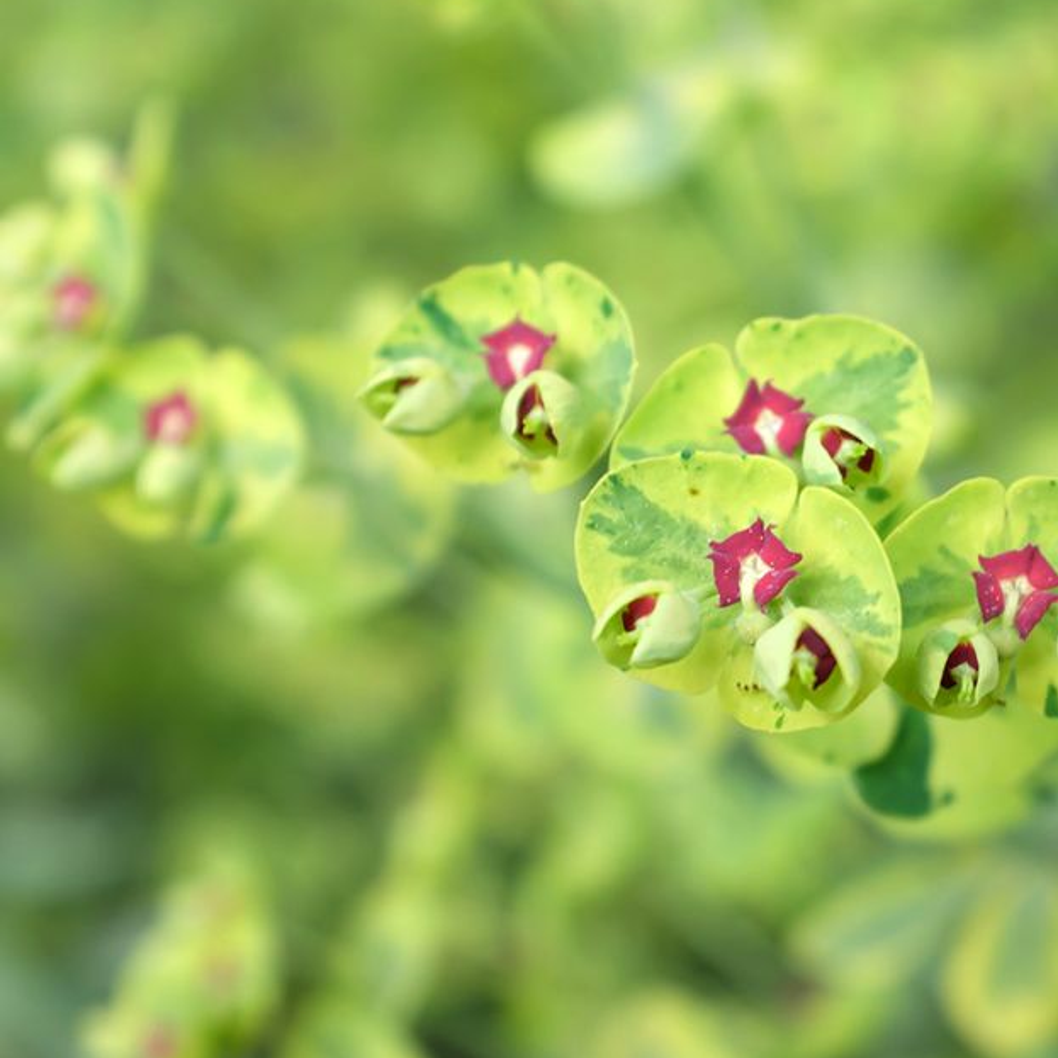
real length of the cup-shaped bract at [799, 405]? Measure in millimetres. Maybe 17 millimetres.
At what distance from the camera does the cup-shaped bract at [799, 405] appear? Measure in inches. That's 7.1 inches.
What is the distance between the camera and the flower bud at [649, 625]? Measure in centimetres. Its depth is about 17.2 centimetres.
